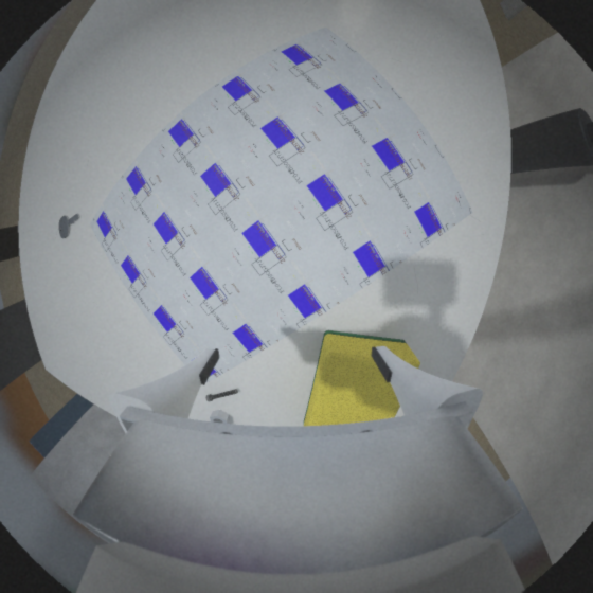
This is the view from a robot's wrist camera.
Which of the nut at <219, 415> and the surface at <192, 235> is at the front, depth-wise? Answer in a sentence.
Comparing the nut at <219, 415> with the surface at <192, 235>, the nearer to the camera is the surface at <192, 235>.

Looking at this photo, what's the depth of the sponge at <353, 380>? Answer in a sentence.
The sponge at <353, 380> has a depth from the camera of 15.4 centimetres.

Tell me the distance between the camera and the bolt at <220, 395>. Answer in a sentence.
From the lens, the bolt at <220, 395> is about 20.6 centimetres away.

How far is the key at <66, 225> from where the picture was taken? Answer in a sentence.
The key at <66, 225> lies at roughly 16.3 centimetres from the camera.

